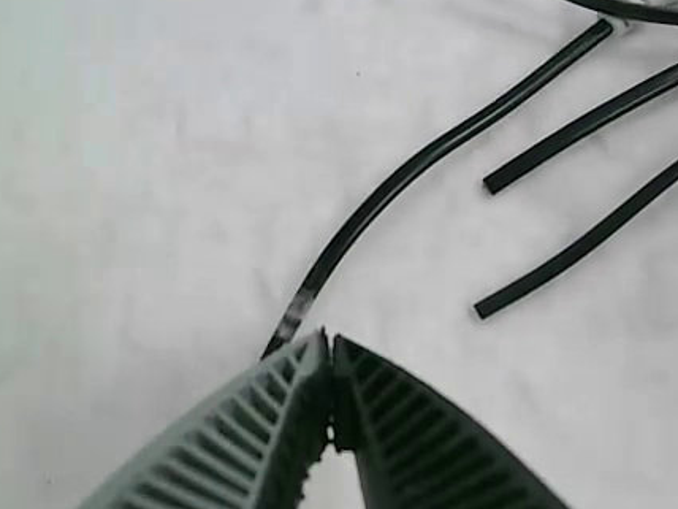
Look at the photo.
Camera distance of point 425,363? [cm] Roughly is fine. That's 16 centimeters.
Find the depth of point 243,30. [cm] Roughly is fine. 19 centimeters, roughly.
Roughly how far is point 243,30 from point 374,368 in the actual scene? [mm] Roughly 110 millimeters in a straight line.
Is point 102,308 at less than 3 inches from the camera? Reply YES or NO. NO.
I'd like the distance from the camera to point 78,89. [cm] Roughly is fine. Around 19 centimeters.
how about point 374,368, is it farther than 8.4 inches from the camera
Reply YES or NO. NO.
